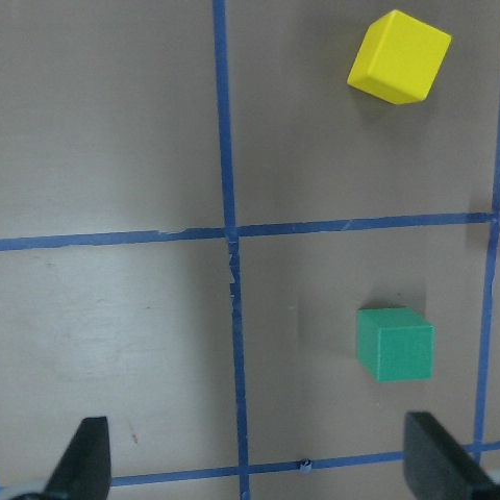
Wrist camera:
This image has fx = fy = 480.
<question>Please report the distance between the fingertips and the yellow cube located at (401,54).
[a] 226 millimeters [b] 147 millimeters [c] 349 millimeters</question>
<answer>c</answer>
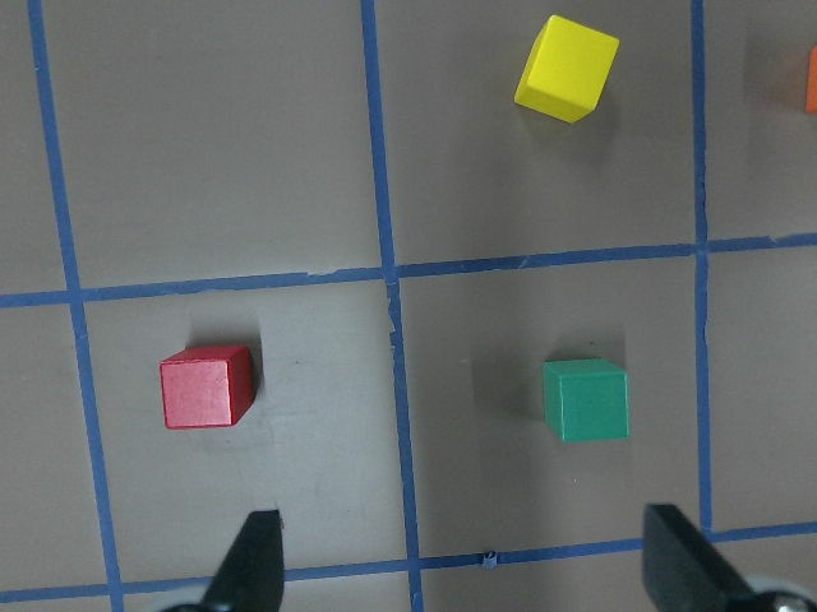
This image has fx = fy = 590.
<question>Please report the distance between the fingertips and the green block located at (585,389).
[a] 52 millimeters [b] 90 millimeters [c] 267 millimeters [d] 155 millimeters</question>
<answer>c</answer>
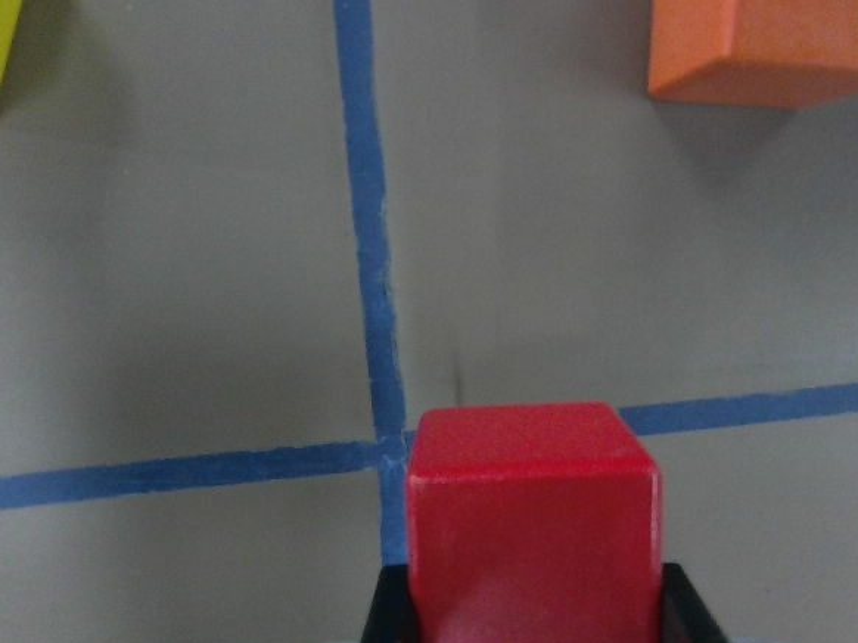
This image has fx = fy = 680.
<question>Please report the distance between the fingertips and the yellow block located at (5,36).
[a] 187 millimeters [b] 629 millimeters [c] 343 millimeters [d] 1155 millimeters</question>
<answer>a</answer>
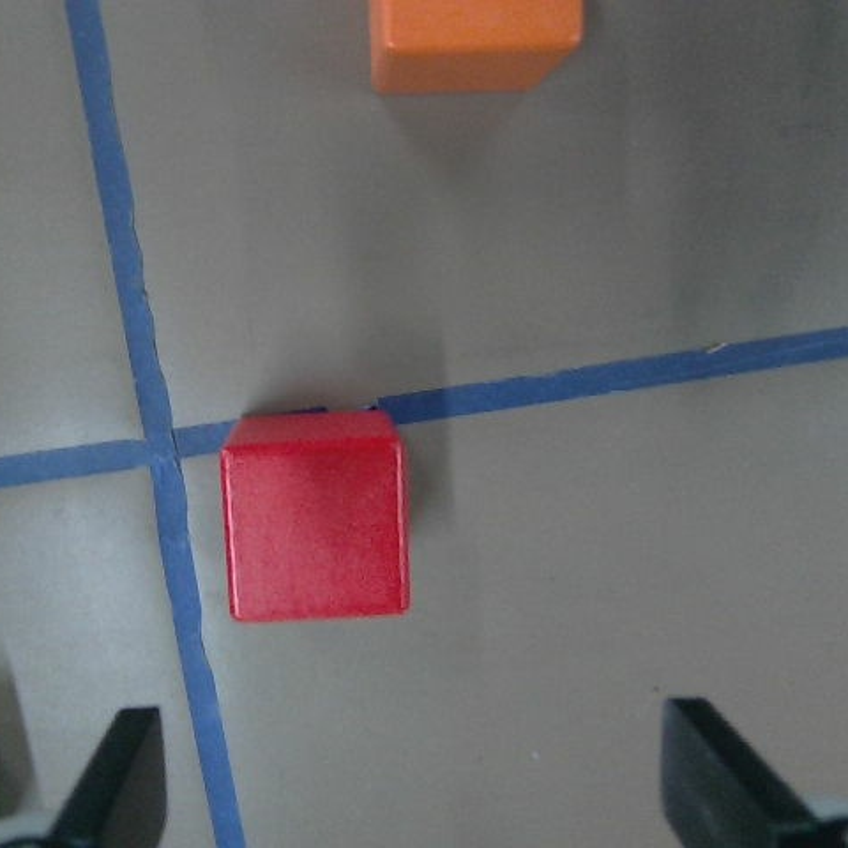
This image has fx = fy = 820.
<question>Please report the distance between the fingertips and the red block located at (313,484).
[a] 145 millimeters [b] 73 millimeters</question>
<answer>b</answer>
